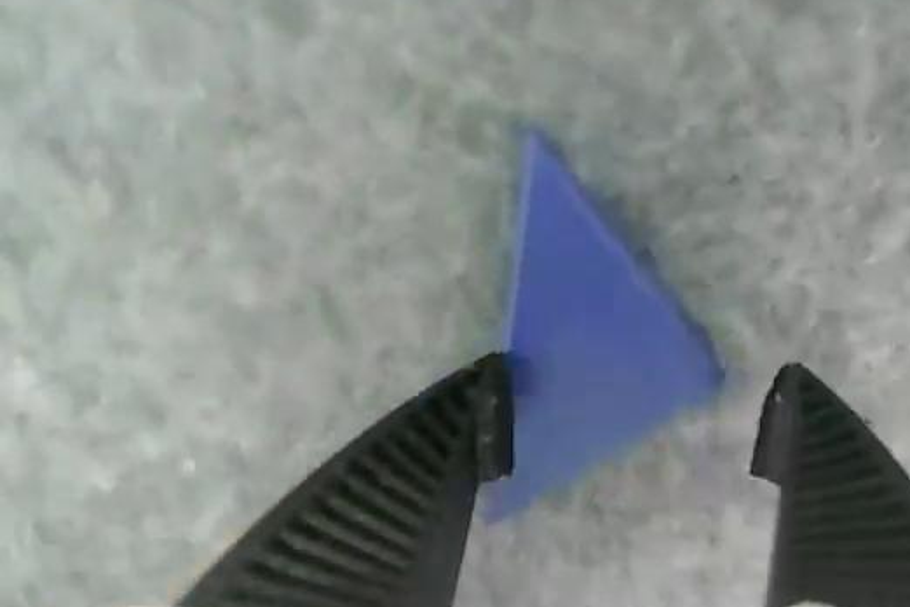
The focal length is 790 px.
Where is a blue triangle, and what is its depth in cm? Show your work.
Position in the image: (598, 409)
Edges: (506, 324), (711, 345)
Apparent span = sqrt((711 - 506)^2 + (345 - 324)^2) = 206 px
Physical span ≈ 3.2 cm
Distance from the camera = focal length * physical span / apparent span = 790 * 3.2 / 206 = 12.3 cm
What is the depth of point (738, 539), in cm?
14.3
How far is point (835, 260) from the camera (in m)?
0.121
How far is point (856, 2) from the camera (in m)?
0.107
